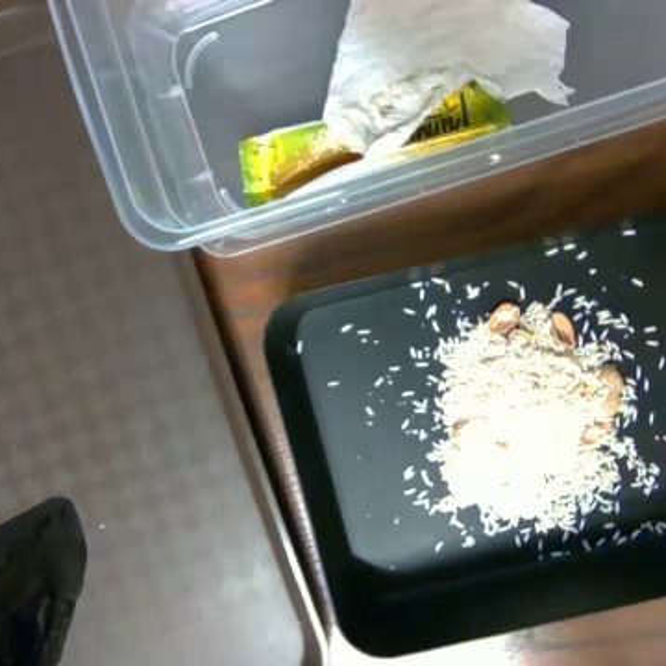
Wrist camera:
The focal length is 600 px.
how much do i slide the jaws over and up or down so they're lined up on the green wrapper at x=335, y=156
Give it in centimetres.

1.7 centimetres left and 2.7 centimetres up

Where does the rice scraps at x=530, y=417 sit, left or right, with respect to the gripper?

Right

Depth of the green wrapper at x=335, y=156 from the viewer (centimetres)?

29.5 centimetres

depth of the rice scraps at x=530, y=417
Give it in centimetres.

32.2 centimetres

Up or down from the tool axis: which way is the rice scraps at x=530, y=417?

Down

